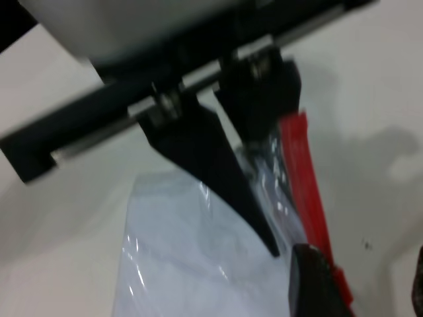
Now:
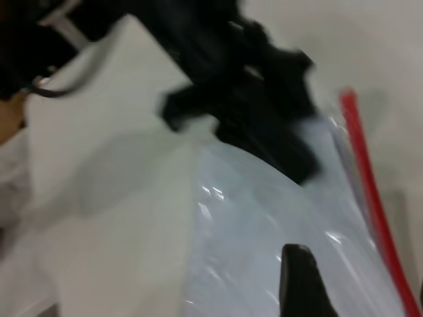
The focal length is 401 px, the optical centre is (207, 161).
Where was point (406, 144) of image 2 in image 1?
out of view
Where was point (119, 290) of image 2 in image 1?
out of view
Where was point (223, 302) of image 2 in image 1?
out of view
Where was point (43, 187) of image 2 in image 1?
out of view
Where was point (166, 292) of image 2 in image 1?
out of view
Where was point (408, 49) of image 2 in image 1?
out of view
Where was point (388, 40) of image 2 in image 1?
out of view
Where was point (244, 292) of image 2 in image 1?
out of view
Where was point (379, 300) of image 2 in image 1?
out of view
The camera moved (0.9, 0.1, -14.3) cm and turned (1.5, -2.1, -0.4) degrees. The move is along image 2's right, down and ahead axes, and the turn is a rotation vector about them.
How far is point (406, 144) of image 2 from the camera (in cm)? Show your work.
In image 1: out of view, so can't triangulate
Depth by eye ≈ 36.3 cm
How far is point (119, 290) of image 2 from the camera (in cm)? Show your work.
In image 1: out of view, so can't triangulate
Depth by eye ≈ 44.8 cm
